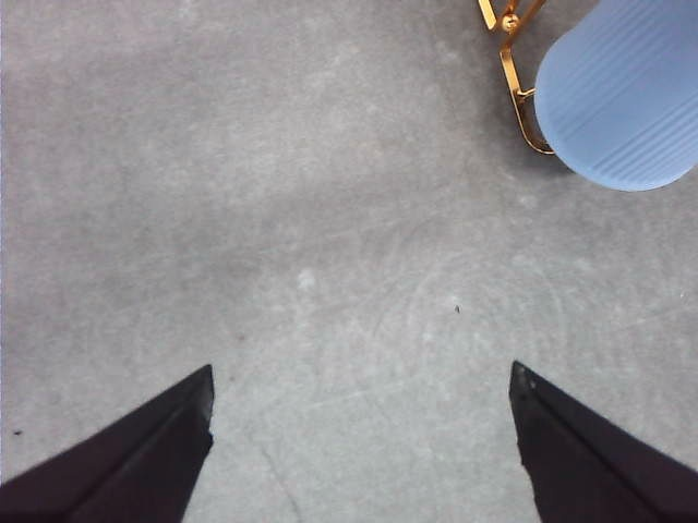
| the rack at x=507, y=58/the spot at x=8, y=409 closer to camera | The spot at x=8, y=409. |
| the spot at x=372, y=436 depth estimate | 9.8 inches. |
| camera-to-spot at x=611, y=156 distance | 8.1 inches. |
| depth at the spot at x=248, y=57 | 10.5 inches. |
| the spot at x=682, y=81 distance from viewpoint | 6.6 inches. |
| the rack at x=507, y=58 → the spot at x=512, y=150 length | 2.0 inches. |
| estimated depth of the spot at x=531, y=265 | 10.5 inches. |
